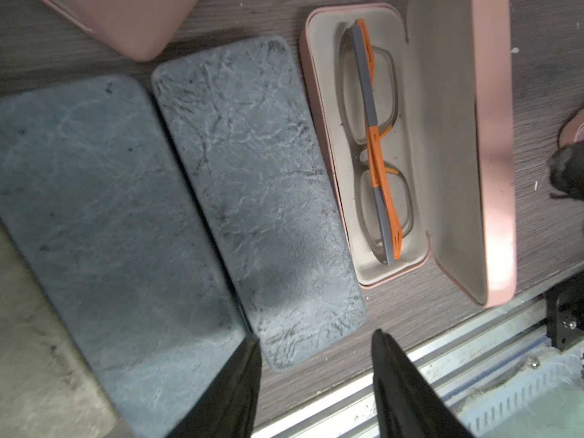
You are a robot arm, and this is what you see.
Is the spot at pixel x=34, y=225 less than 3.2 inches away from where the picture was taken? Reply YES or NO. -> NO
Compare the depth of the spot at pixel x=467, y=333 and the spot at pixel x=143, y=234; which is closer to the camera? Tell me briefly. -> The spot at pixel x=143, y=234 is closer.
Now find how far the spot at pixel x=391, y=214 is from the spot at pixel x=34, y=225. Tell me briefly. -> Somewhere around 6.7 inches.
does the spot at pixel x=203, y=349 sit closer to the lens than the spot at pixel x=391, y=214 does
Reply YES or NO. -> YES
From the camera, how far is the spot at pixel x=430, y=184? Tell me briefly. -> Estimated at 5.7 inches.
